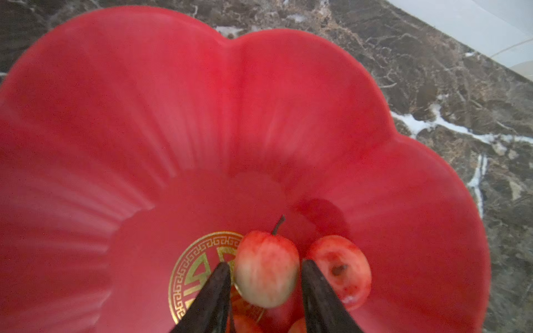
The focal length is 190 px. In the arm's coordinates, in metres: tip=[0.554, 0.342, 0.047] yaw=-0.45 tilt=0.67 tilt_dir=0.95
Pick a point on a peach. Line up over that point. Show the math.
Peach: at (263, 278)
Where the gripper would land: (266, 272)
Offset right in the image ≈ -0.002 m
Offset up in the image ≈ 0.000 m
Image right, in the arm's axes = (cos(yaw), sin(yaw)) = (cos(-0.45), sin(-0.45)) = (0.900, -0.435)
Image up, in the arm's axes = (-sin(yaw), cos(yaw)) = (0.435, 0.900)
Move = offset right * image right + offset up * image up = -0.002 * (0.900, -0.435) + 0.000 * (0.435, 0.900) = (-0.002, 0.001) m
Goal = tip + move = (0.554, 0.342) + (-0.002, 0.001) = (0.552, 0.343) m
Length of the move = sqrt((-0.002)^2 + 0.001^2) = 0.002 m
Lined up already (within 0.02 m)? 0.002 < 0.02, so yes
